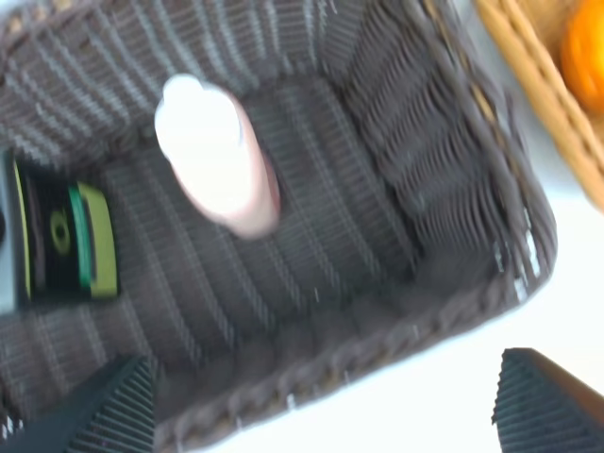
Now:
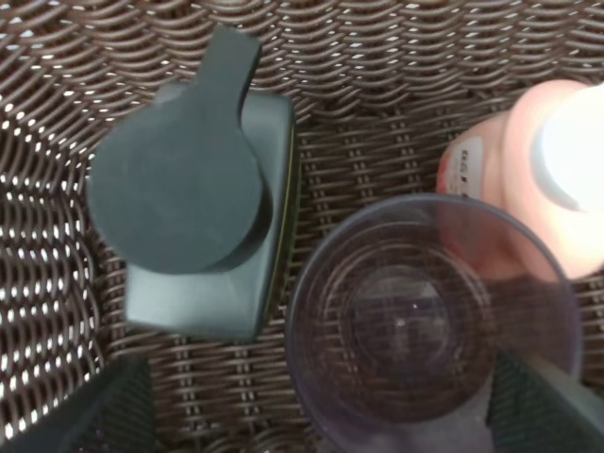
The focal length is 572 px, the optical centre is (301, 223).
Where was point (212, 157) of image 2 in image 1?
out of view
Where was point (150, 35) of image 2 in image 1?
out of view
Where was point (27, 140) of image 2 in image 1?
out of view
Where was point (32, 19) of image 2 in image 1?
out of view
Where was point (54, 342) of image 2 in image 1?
out of view
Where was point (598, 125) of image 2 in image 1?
[190, 94]
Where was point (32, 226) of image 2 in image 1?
out of view
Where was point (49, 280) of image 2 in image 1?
out of view
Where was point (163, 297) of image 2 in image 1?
out of view
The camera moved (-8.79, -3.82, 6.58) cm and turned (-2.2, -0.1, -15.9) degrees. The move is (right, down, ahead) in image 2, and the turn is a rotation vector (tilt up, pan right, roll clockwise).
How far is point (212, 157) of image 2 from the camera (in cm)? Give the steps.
In image 1: out of view, so can't triangulate
Depth ≈ 10.6 cm
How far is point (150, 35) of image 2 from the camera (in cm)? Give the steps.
In image 1: out of view, so can't triangulate
Depth ≈ 19.9 cm
